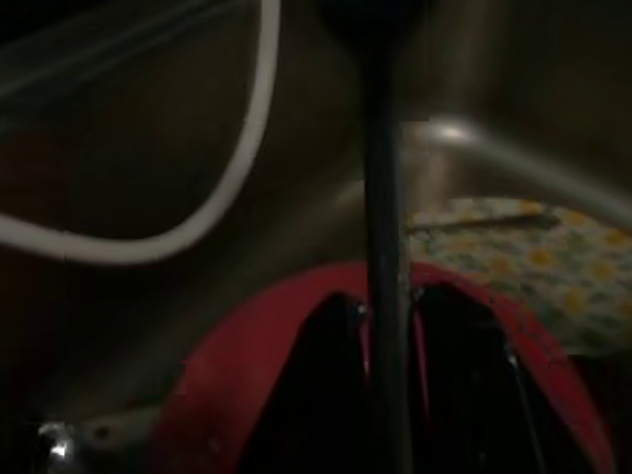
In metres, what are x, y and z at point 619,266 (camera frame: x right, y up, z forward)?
(0.199, -0.019, 0.506)

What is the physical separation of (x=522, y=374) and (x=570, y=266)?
1.447 feet

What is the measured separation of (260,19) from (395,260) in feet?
0.970

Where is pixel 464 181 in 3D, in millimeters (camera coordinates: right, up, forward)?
(108, 41, 562)

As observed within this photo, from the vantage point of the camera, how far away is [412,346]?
9.0cm

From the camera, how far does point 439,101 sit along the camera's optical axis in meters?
0.586

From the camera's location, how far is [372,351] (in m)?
0.089

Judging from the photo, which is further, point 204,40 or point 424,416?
point 204,40

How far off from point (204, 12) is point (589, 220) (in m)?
0.317

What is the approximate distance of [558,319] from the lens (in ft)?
1.525

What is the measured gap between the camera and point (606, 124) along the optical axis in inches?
21.16

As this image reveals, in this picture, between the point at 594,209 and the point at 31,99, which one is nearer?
the point at 31,99

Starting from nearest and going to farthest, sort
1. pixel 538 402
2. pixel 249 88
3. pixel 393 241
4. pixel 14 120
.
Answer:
pixel 538 402
pixel 393 241
pixel 14 120
pixel 249 88

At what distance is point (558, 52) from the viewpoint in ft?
1.730

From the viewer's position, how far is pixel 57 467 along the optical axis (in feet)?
1.206

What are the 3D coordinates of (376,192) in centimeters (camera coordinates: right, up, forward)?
(0.9, 0.7, 11.3)

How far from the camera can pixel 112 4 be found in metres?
0.351

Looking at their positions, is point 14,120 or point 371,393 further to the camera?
point 14,120

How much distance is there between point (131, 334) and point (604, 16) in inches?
14.08

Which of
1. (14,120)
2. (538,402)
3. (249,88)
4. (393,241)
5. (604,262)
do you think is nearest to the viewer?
(538,402)

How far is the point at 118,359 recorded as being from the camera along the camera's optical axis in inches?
16.24

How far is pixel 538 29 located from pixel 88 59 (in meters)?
0.330

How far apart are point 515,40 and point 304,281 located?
0.931 ft
